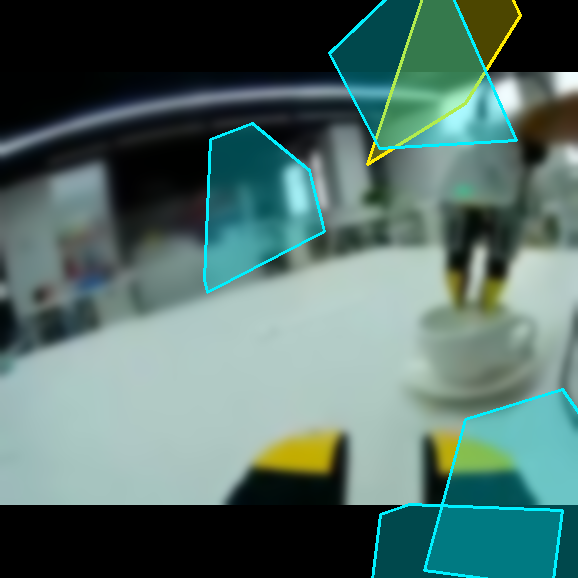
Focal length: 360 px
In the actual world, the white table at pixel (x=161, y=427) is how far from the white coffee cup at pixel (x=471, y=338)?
Just about 1.2 feet.
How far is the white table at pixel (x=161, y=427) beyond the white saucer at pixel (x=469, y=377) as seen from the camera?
It's 0.3 feet farther away.
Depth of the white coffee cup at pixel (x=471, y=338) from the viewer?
It's roughly 1.0 feet from the lens.
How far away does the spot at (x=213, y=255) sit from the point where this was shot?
Approximately 4.4 feet.
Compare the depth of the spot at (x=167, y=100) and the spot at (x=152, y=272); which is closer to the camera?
The spot at (x=152, y=272) is the nearer one.
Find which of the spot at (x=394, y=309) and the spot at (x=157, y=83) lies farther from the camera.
That would be the spot at (x=157, y=83).
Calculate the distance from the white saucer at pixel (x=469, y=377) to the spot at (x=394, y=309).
Estimated: 1.1 feet.
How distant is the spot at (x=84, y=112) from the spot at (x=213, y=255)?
That's roughly 10.2 feet.
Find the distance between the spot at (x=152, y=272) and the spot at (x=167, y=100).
roughly 10.1 feet
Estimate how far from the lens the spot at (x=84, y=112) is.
Its depth is about 10.0 feet.
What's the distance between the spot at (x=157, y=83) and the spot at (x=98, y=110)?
Roughly 2.5 feet in a straight line.
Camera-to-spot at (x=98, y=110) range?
It's 10.3 feet away.
